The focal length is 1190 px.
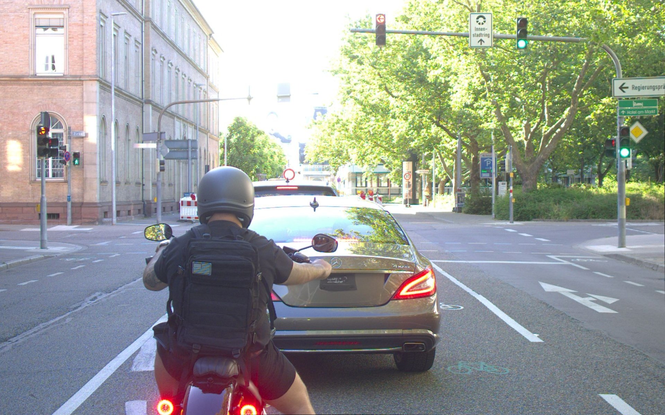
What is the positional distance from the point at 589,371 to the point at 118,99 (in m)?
43.1

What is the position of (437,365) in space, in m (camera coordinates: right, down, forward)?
(0.85, 1.28, 9.40)

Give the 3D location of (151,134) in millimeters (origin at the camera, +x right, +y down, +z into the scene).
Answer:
(-9029, -3490, 59926)

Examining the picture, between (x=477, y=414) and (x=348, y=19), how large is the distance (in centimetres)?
6836

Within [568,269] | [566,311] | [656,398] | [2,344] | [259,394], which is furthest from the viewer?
[568,269]

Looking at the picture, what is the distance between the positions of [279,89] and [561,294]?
35.9 metres

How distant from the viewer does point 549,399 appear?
8754 millimetres

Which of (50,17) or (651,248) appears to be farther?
(50,17)

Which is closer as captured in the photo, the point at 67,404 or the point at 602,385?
the point at 67,404

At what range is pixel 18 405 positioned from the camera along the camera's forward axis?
8.43 m

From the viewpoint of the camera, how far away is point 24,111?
48349mm

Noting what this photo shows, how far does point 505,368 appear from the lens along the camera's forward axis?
10.0 meters

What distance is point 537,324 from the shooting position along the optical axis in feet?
43.8

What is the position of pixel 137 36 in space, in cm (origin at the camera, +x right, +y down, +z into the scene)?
(-906, -779, 5575)

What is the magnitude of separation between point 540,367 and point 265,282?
18.9 feet

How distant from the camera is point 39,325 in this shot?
1357 centimetres

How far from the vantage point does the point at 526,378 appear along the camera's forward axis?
9.49 meters

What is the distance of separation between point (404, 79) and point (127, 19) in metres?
22.2

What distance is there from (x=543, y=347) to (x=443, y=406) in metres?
3.32

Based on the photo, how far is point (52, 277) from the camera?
68.0ft

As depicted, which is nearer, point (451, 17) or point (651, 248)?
point (651, 248)

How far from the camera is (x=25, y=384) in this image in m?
9.40

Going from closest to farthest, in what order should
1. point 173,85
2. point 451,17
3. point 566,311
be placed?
1. point 566,311
2. point 451,17
3. point 173,85
